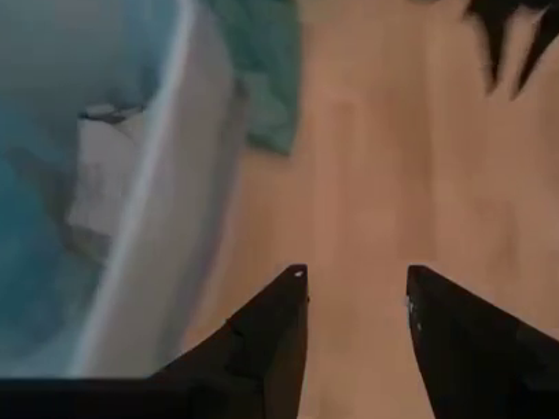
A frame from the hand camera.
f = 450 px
Along the viewing direction, how far away is the point at [284, 331]?
7.2 cm
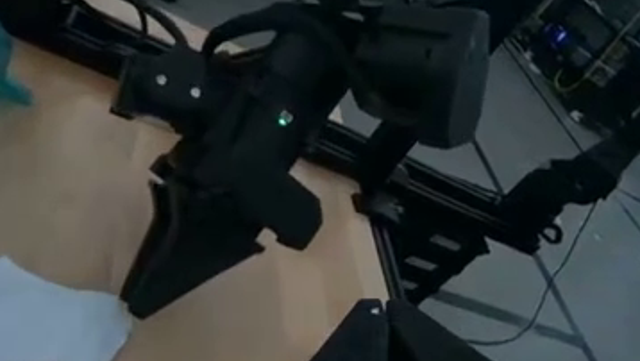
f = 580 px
Along the viewing direction, how far away is the point at [546, 206]?
71.4 cm
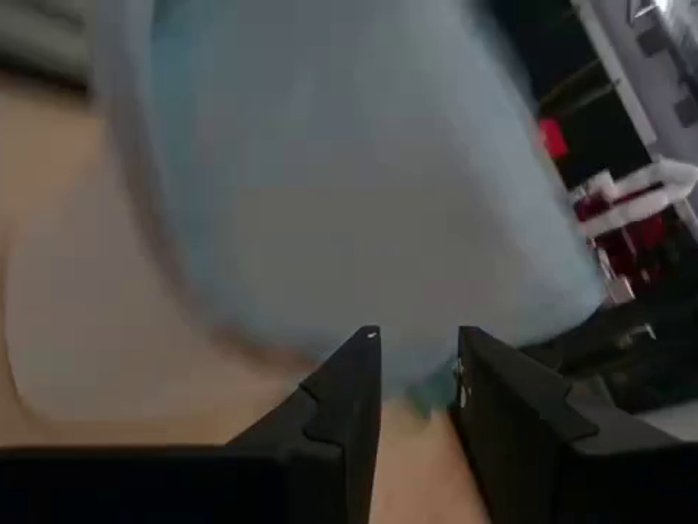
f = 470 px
Along the viewing direction, how far away is the point at [3, 258]?
29.8 cm
